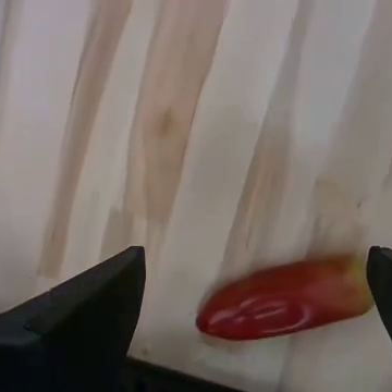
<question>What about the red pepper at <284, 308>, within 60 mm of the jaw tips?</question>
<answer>no</answer>
